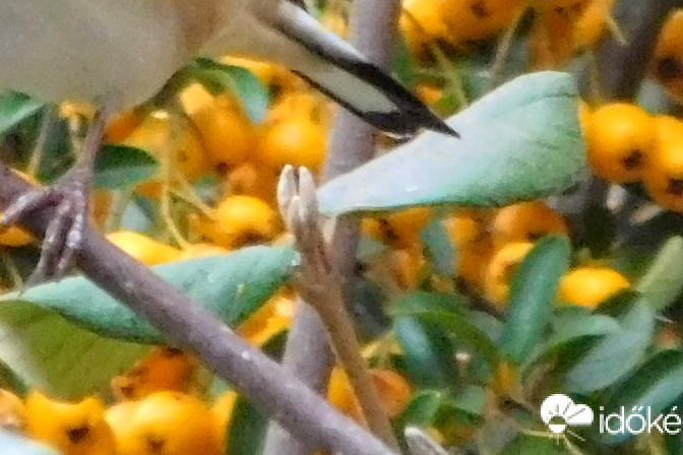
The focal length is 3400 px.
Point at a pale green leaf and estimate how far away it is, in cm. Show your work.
Pixel: (481, 153)
Endpoints: (321, 206), (579, 122)
Size in the image = sqrt((579 - 321)^2 + (206 - 122)^2) = 271 px
True size ≈ 2.4 cm
Distance from the camera = focal length * true size / size in the image = 3400 * 2.4 / 271 = 30.1 cm
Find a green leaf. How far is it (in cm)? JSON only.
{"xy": [111, 330], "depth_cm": 31.7}
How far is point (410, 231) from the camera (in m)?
0.387
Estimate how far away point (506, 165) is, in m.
0.300
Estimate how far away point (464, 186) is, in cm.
29.7
